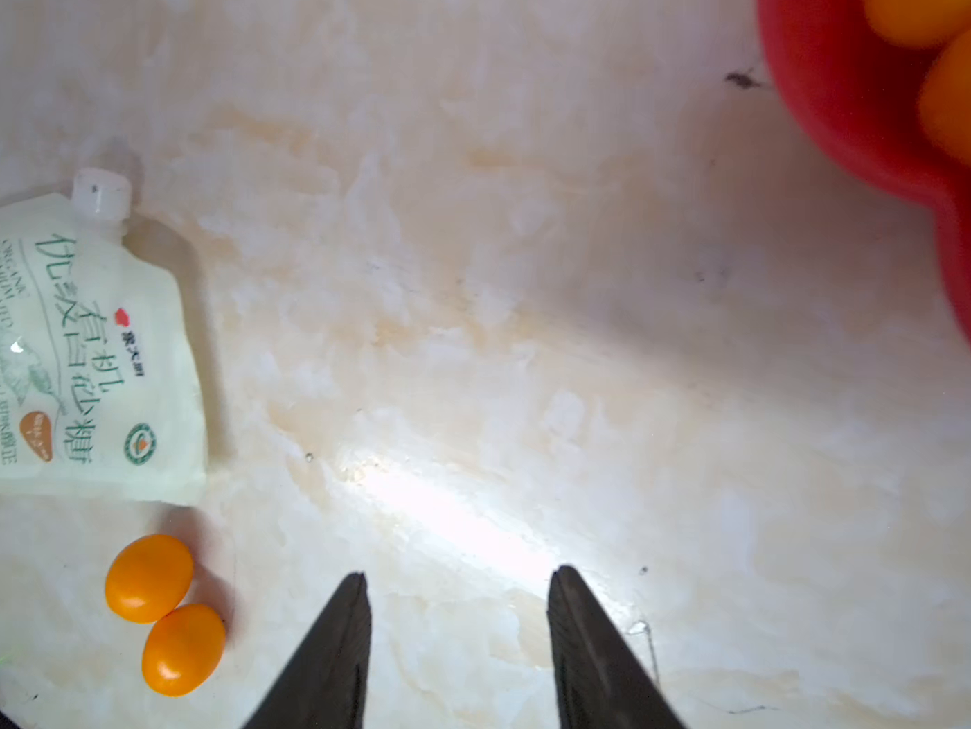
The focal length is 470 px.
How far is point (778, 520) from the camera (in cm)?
15.6
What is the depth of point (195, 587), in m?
0.225
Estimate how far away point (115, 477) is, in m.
0.216
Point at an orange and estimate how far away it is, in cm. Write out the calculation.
Pixel: (151, 569)
Edge pixels: (117, 555), (180, 600)
Span in the image = sqrt((180 - 117)^2 + (600 - 555)^2) = 77 px
Real span: about 3.2 cm
Depth = focal length * real span / span in the image = 470 * 3.2 / 77 = 19.5 cm
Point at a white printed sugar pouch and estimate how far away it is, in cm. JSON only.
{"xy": [13, 359], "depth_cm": 23.5}
